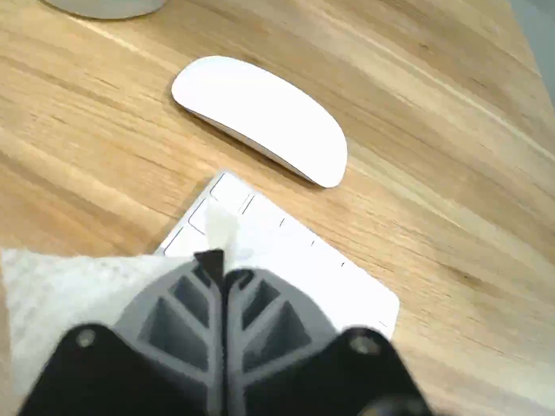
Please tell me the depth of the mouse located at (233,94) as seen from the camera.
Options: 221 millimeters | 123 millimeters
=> 221 millimeters
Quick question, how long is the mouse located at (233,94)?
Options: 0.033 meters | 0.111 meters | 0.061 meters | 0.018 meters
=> 0.111 meters
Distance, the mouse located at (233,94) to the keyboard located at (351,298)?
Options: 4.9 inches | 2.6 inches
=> 4.9 inches
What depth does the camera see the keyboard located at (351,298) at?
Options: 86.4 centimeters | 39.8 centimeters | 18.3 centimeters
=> 18.3 centimeters
